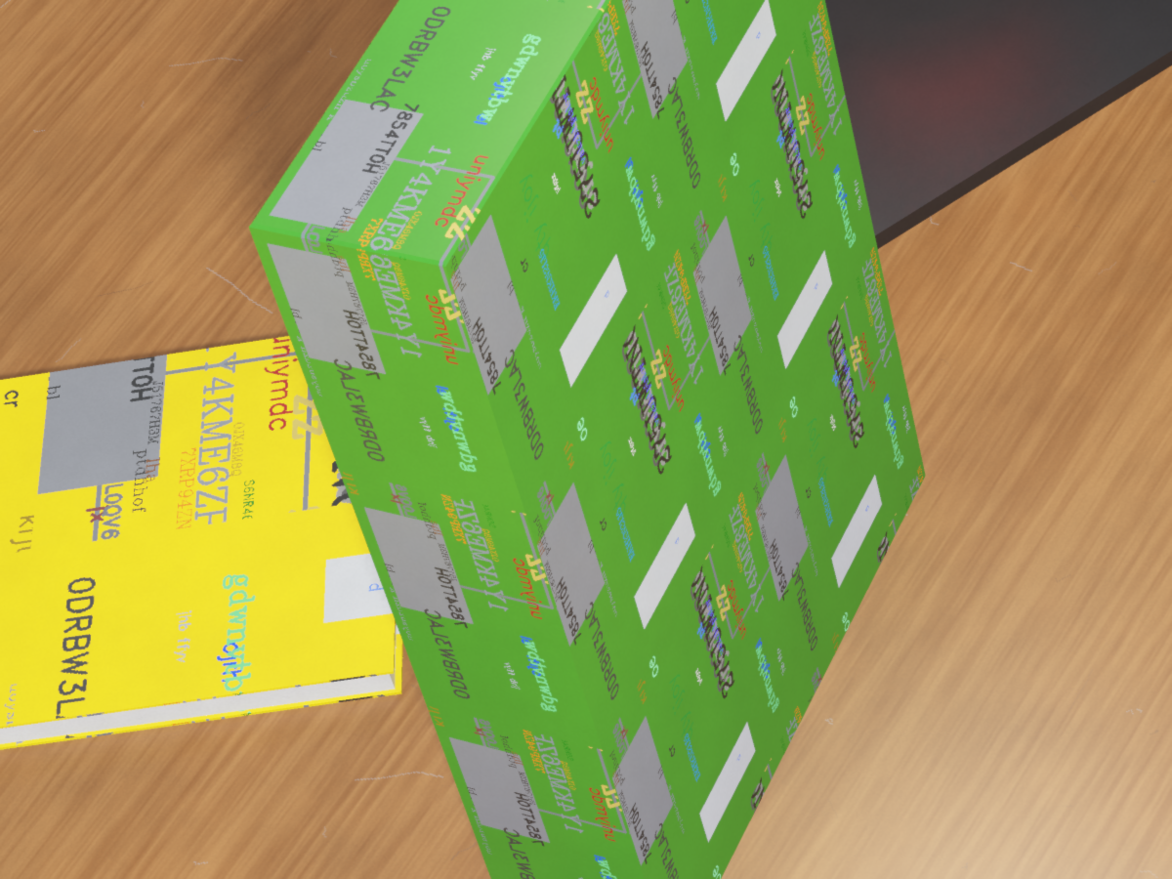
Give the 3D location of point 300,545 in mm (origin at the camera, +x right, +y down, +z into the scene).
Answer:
(-90, 33, 1281)

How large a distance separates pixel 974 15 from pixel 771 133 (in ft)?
1.003

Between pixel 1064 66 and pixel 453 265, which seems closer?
pixel 453 265

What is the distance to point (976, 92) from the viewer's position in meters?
1.363

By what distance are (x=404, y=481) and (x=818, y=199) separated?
180 millimetres

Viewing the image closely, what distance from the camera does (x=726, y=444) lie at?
1116 millimetres

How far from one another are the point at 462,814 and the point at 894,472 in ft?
0.550

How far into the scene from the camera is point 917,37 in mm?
1387

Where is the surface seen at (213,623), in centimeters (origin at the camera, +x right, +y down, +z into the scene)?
(-11.6, 5.7, 126.7)

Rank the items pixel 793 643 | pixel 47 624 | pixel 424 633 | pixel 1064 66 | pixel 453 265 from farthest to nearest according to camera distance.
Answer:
pixel 1064 66 → pixel 47 624 → pixel 793 643 → pixel 424 633 → pixel 453 265

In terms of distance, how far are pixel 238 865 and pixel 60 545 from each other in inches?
5.65

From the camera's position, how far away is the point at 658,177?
1042 millimetres

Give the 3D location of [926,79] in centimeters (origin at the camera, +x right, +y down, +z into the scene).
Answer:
(11.5, -12.2, 137.2)

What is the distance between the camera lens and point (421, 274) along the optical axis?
95.2 cm

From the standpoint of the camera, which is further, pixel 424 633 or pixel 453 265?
pixel 424 633

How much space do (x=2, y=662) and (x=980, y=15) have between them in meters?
0.401

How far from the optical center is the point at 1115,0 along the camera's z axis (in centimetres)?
137.9

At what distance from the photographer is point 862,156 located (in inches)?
53.29

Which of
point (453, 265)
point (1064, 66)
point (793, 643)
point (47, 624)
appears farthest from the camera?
point (1064, 66)

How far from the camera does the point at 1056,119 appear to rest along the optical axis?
134.7cm

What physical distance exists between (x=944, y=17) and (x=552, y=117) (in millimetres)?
436

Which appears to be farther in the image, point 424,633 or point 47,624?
point 47,624

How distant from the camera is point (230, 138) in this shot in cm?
143.3
